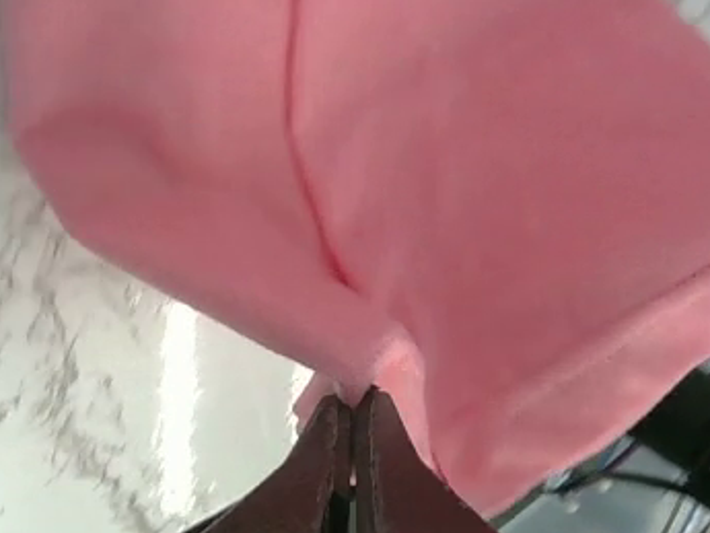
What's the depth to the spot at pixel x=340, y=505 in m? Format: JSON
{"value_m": 0.091}

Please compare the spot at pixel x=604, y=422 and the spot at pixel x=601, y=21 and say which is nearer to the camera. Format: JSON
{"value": "spot at pixel x=604, y=422"}

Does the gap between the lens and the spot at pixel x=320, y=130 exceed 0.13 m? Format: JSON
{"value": true}

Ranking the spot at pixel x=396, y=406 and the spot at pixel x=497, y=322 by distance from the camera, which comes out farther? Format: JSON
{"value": "spot at pixel x=497, y=322"}

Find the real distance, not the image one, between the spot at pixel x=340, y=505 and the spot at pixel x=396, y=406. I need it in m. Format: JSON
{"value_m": 0.054}

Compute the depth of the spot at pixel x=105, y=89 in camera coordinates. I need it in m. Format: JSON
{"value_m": 0.168}

